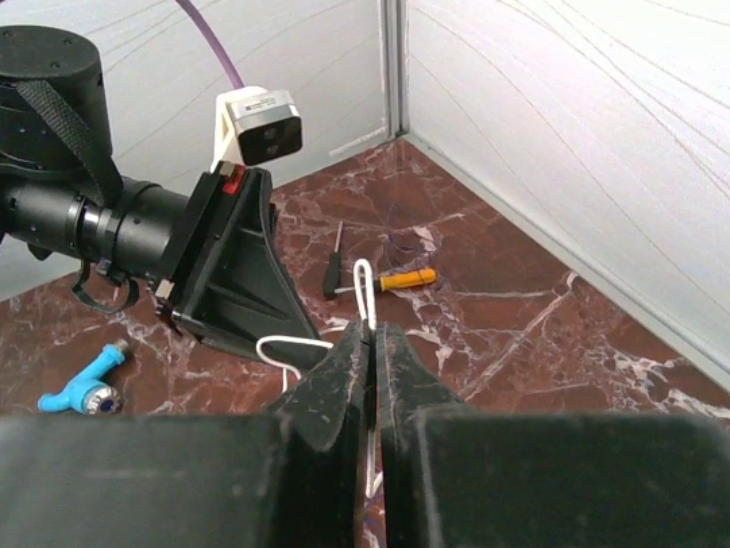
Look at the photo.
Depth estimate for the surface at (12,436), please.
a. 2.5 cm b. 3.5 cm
b.
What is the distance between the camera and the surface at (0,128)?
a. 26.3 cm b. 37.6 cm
a.
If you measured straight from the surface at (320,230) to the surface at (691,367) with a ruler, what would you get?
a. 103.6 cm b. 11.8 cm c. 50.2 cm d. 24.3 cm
c.
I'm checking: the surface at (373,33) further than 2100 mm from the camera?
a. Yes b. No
b.
